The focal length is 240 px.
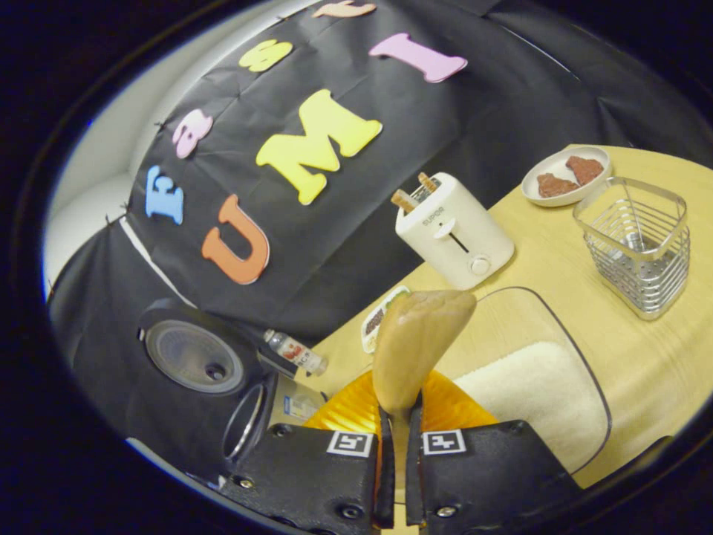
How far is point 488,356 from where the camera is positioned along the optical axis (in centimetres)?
23.9

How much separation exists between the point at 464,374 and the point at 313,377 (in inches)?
19.52

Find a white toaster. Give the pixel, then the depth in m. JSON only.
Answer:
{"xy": [451, 230], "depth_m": 0.304}

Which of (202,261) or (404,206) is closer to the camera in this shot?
(404,206)

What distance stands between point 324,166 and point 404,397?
2.280ft

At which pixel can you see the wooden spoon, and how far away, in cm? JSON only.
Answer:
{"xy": [417, 349], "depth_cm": 8.3}

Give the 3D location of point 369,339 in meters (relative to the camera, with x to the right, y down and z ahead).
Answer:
(0.025, 0.175, 0.495)

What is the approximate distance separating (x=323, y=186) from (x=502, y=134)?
1.794ft

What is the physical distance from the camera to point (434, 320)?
8.0 centimetres

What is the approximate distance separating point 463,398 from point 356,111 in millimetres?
742

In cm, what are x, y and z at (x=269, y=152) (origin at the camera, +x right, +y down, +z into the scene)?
(-29.4, -41.5, 65.4)

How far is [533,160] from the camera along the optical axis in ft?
1.54

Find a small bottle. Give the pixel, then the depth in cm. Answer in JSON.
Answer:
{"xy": [294, 351], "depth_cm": 56.7}

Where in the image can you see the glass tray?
[510, 312]

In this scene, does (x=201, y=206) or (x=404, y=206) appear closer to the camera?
(x=404, y=206)

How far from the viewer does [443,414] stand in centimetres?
7.8

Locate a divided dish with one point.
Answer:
[376,319]

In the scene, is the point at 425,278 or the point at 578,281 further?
the point at 425,278

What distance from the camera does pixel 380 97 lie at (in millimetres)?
509

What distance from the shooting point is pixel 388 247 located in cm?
70.0

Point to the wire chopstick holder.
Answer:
[636, 245]

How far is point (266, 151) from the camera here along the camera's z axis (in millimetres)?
653

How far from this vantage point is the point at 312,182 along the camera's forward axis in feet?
2.20
